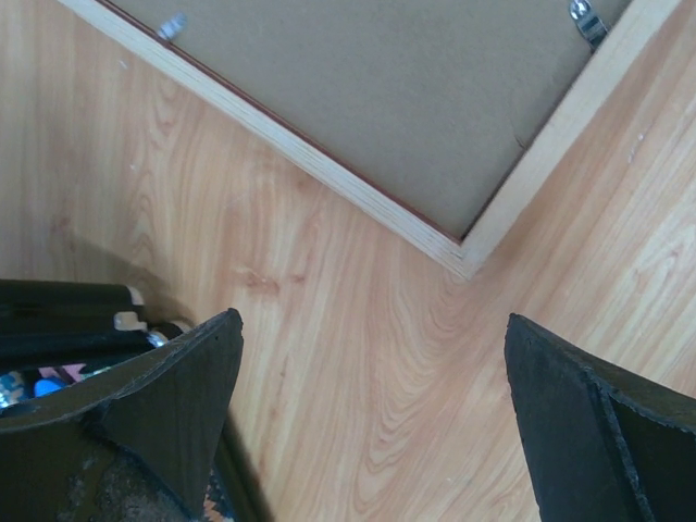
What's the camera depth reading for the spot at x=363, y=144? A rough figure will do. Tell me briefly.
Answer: Estimated at 10 in.
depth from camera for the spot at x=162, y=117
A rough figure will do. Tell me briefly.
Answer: The camera is 12 in from the spot at x=162, y=117.
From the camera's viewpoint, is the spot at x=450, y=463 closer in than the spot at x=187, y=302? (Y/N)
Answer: Y
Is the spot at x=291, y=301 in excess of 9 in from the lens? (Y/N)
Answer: Y
